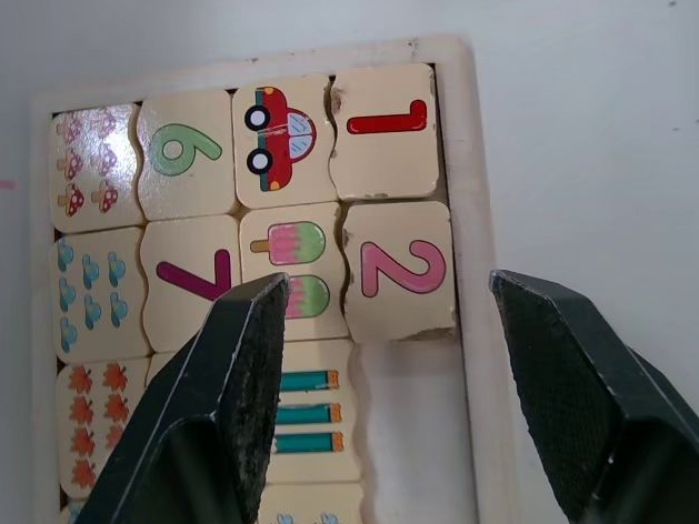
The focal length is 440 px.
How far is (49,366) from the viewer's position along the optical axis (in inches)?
4.93

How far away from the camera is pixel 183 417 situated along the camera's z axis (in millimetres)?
60

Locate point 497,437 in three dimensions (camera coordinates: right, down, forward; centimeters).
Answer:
(3.8, 4.5, 11.1)

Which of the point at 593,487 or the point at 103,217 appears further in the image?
the point at 103,217

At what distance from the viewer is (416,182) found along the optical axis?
0.373 ft

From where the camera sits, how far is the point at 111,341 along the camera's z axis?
121 millimetres

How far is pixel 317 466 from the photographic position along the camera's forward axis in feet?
0.372

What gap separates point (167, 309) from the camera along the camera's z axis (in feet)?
0.392

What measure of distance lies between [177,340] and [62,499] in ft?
0.184

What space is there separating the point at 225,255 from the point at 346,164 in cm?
4.1

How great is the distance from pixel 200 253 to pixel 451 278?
2.66 inches

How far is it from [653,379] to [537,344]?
0.074ft

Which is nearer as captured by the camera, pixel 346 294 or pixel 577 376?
pixel 577 376

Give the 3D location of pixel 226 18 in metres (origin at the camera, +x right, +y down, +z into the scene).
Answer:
(-0.036, -0.072, 0.128)

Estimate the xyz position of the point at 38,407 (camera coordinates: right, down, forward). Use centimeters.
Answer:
(-9.0, 4.2, 12.5)

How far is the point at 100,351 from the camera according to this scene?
12.1 cm

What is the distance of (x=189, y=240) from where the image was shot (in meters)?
0.120

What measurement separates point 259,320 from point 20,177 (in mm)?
103

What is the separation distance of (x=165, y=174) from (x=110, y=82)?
0.120 feet

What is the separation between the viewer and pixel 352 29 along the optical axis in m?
0.123
